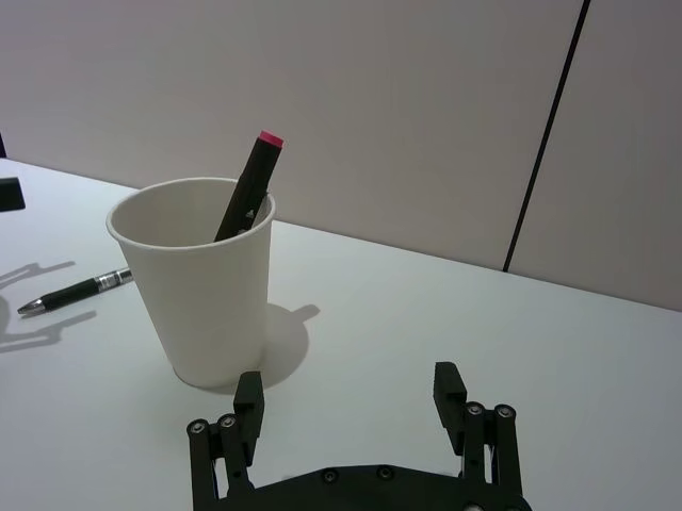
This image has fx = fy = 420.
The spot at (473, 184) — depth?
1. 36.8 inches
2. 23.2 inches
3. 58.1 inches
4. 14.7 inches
4. 14.7 inches
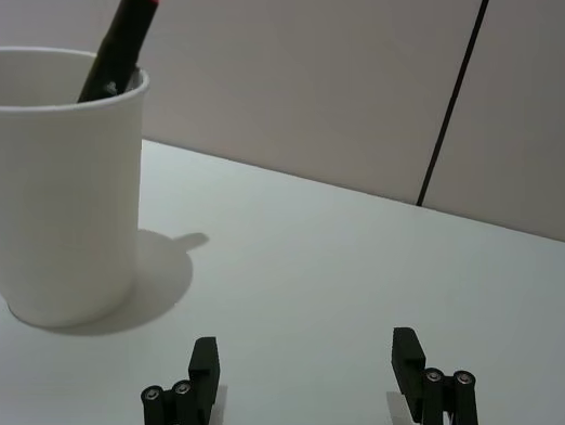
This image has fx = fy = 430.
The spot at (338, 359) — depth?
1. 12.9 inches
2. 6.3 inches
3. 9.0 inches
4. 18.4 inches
3. 9.0 inches
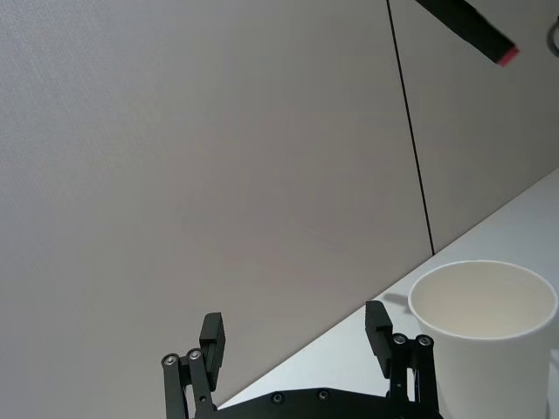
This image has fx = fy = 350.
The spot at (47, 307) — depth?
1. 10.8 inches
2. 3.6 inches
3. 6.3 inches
1. 10.8 inches
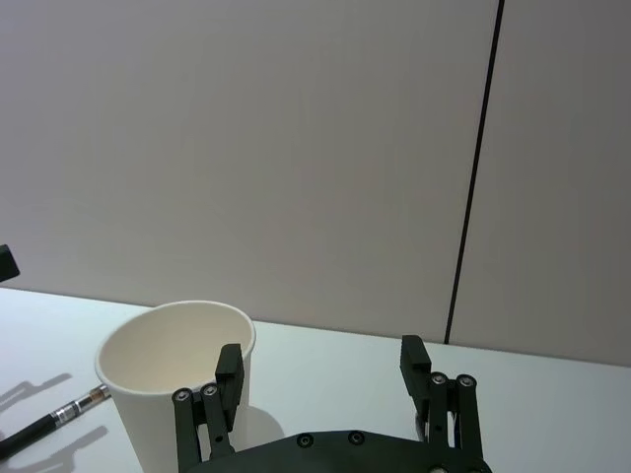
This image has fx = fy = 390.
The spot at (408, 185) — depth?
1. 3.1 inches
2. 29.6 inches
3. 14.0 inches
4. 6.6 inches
3. 14.0 inches
